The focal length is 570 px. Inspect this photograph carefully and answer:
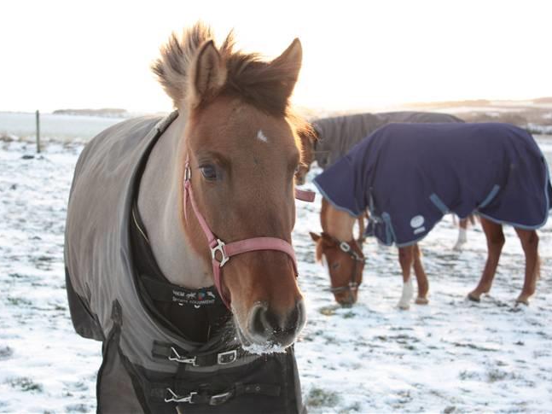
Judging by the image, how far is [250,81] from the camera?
1901 mm

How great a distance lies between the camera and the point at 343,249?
19.0ft

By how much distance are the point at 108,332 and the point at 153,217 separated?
1.56 ft

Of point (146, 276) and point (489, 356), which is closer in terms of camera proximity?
point (146, 276)

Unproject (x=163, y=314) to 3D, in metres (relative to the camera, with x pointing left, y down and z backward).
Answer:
(0.41, 0.39, -2.09)

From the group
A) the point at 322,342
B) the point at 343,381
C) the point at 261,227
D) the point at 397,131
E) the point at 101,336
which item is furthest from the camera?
the point at 397,131

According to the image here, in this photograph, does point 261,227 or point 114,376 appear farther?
point 114,376

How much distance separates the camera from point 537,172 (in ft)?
18.5

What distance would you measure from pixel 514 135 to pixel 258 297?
481cm

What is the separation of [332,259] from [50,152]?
12.3 meters

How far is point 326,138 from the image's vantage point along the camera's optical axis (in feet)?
30.6

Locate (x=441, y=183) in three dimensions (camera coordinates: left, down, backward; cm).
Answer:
(-158, -23, -552)

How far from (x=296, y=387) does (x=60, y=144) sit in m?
16.6

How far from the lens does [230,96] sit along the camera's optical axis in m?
1.90

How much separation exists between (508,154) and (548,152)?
46.5ft

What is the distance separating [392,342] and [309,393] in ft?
4.20

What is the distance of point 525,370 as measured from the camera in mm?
4054

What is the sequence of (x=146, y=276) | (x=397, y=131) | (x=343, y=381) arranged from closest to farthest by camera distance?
1. (x=146, y=276)
2. (x=343, y=381)
3. (x=397, y=131)

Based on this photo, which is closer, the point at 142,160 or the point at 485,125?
the point at 142,160

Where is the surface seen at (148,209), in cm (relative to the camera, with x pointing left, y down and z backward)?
(48, 1, -218)

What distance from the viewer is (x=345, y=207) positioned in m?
5.73

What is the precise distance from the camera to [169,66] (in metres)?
2.21

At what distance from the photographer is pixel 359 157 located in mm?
5769
